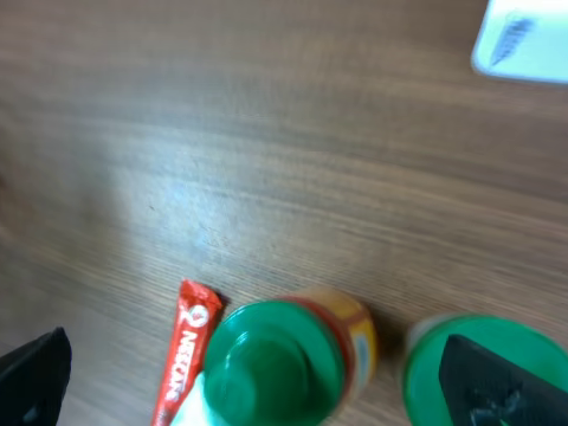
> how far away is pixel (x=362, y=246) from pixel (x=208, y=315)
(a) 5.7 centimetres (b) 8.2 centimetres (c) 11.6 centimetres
c
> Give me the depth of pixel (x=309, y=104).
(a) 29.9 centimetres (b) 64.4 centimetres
a
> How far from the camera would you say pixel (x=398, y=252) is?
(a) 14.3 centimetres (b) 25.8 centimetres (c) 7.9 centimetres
b
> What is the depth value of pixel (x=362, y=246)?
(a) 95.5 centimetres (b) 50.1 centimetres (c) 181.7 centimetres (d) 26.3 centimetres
d
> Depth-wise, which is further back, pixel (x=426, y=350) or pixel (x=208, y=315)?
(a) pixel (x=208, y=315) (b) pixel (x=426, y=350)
a
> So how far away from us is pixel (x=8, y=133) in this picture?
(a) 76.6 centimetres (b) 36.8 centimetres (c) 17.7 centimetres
b
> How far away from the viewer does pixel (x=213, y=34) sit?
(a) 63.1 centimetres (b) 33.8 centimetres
b
